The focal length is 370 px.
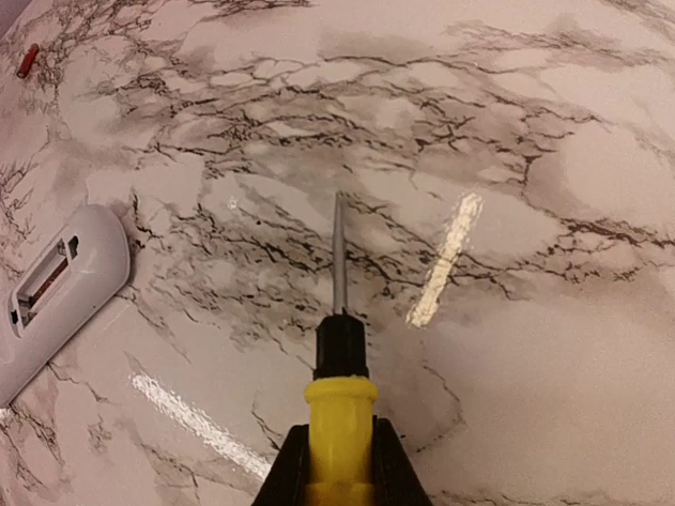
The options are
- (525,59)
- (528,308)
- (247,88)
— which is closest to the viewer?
(528,308)

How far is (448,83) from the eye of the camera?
13.7cm

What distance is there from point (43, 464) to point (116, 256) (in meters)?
0.13

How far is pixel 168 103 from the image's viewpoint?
6.58 inches

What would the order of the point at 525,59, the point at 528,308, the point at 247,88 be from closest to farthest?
the point at 528,308
the point at 525,59
the point at 247,88

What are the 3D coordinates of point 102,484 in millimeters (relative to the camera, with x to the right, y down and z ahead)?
(-106, 105, 120)

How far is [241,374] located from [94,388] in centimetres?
7.8

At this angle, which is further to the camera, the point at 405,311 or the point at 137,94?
the point at 137,94

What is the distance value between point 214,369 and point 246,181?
0.242ft

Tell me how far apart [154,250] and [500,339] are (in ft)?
0.45

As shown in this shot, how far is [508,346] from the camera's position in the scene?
0.352 ft

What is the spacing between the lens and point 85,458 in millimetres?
125

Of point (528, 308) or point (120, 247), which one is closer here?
point (528, 308)

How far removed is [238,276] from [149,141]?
91 millimetres

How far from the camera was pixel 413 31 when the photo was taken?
0.15 meters

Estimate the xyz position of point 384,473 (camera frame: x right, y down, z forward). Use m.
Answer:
(0.010, 0.046, 0.068)

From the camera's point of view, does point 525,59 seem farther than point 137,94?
No

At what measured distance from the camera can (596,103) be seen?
0.12 metres

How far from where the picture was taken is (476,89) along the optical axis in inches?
5.26

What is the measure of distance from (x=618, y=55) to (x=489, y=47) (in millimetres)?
70

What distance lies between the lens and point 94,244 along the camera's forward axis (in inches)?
5.13

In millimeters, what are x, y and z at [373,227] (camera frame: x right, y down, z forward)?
(13, -9, 127)

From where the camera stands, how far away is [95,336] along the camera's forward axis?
5.50 inches
